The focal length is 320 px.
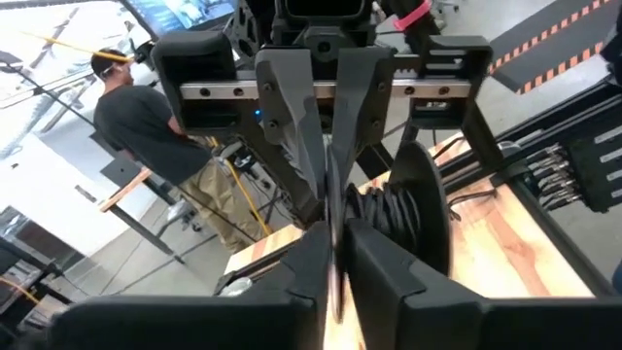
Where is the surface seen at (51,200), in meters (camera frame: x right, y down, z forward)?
(-3.936, 0.344, 4.681)

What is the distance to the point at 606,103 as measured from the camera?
19.79 inches

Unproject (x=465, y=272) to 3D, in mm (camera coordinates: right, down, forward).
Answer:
(226, 141, 467)

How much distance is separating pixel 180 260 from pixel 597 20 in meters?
3.965

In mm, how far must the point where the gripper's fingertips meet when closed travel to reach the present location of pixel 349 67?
91

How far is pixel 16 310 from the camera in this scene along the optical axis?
2106 millimetres

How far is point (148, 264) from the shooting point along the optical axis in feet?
12.387

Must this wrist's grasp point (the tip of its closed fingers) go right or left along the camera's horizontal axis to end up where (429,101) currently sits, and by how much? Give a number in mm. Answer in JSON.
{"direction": "right", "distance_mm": 65}

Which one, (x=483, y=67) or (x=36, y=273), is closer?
(x=483, y=67)

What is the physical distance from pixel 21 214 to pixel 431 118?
607.4cm

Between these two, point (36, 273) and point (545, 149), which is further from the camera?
point (36, 273)

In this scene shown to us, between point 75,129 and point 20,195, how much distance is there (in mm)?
1186

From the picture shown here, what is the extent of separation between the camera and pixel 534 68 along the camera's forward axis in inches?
77.64

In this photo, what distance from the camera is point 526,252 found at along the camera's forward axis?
431 millimetres

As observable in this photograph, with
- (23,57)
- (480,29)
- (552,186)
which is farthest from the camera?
(23,57)

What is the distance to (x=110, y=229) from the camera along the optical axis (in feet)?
16.640

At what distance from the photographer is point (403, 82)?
182 millimetres

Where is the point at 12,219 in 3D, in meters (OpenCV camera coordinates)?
(-4.273, 0.586, 4.415)

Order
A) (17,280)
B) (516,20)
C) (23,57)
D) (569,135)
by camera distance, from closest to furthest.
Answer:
1. (569,135)
2. (17,280)
3. (516,20)
4. (23,57)

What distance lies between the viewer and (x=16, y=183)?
4464 millimetres

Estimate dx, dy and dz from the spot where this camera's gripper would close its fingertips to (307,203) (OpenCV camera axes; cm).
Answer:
(-2.2, 3.4, 54.2)

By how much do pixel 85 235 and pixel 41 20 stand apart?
10.035 ft

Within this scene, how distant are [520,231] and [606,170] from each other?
23.3 centimetres

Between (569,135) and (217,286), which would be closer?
(569,135)

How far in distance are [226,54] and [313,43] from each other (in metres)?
0.050

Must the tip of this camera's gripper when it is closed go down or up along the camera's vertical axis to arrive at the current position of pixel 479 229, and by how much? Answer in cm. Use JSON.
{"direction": "down", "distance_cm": 6.5}

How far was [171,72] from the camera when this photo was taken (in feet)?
0.575
